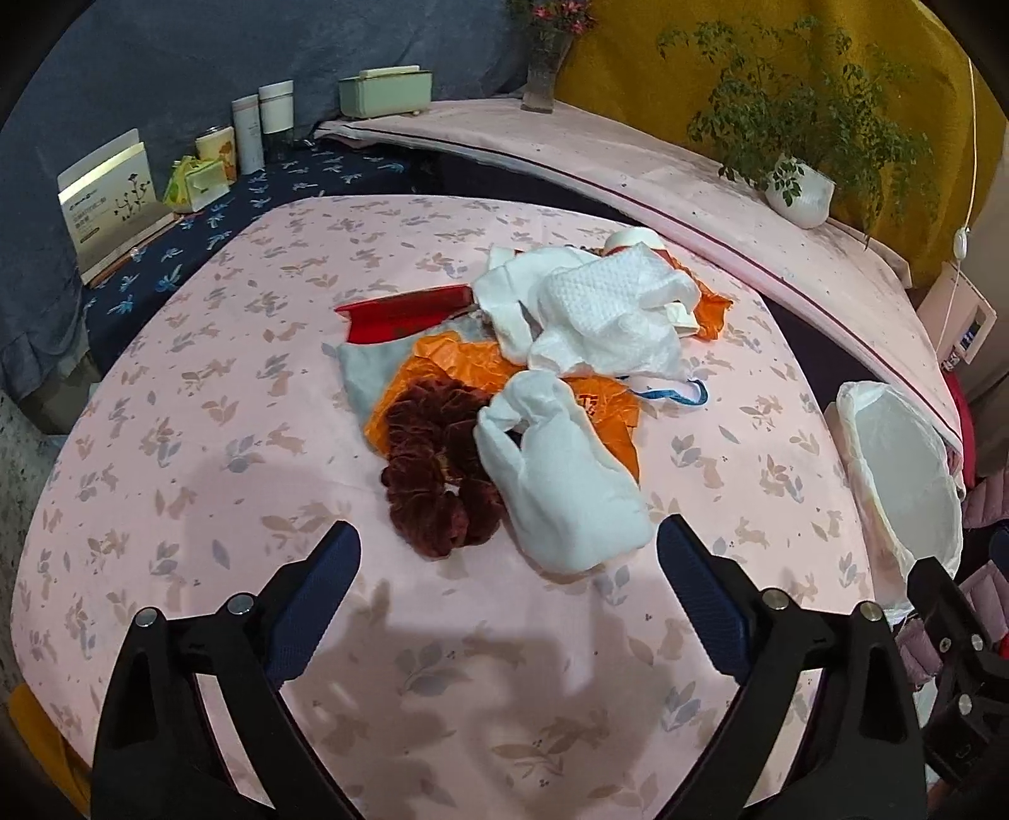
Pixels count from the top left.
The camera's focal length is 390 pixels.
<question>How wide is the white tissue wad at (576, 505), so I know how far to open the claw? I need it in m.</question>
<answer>That'd be about 0.054 m.</answer>
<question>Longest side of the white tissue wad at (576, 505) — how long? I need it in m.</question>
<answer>close to 0.095 m</answer>
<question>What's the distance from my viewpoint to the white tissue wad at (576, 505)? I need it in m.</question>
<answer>Roughly 0.159 m from the viewpoint.</answer>
